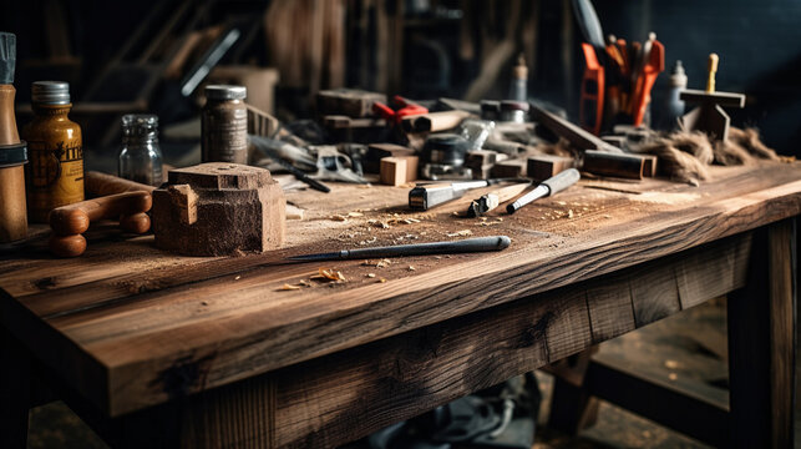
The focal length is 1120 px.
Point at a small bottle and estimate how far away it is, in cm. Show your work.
Pixel: (52, 151)
Opposite edges: (46, 221), (52, 81)
Apparent size = √((52 - 46)² + (221 - 81)²) = 140 px
Actual size ≈ 13.5 cm
Distance from the camera = focal length · actual size / apparent size = 1120 · 13.5 / 140 = 108.0 cm
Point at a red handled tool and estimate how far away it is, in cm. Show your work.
Pixel: (592, 91)
Opposite edges: (591, 45), (592, 132)
Apparent size = √((592 - 591)² + (132 - 45)²) = 87 px
Actual size ≈ 13.8 cm
Distance from the camera = focal length · actual size / apparent size = 1120 · 13.8 / 87 = 177.7 cm
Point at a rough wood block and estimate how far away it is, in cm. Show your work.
Pixel: (218, 210)
Opposite edges: (152, 212), (285, 206)
Apparent size = √((285 - 152)² + (212 - 206)²) = 133 px
Actual size ≈ 12.1 cm
Distance from the camera = focal length · actual size / apparent size = 1120 · 12.1 / 133 = 101.9 cm
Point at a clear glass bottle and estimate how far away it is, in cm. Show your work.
Pixel: (140, 150)
Opposite edges: (137, 114), (142, 182)
Apparent size = √((142 - 137)² + (182 - 114)²) = 68 px
Actual size ≈ 7.6 cm
Distance from the camera = focal length · actual size / apparent size = 1120 · 7.6 / 68 = 125.2 cm
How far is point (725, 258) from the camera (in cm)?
133.3
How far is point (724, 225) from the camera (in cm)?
124.8
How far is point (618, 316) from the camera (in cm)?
117.8
